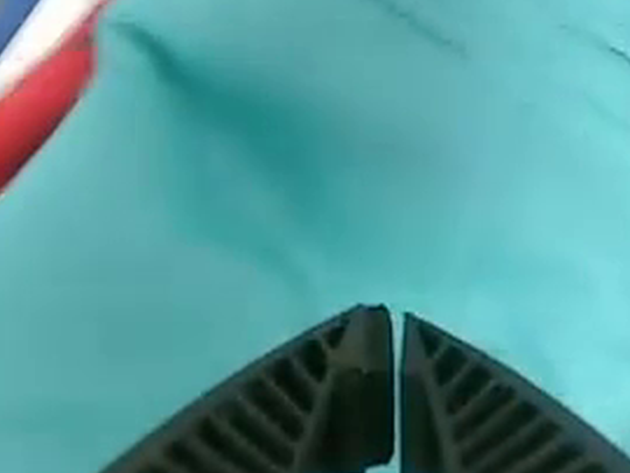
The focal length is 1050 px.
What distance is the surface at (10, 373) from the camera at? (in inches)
Approximately 7.9in.

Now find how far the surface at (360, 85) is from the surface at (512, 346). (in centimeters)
Approximately 6.5cm.

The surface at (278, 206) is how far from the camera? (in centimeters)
Approximately 21.9cm.

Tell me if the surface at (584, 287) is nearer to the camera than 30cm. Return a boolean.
True

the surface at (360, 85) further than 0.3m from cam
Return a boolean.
False

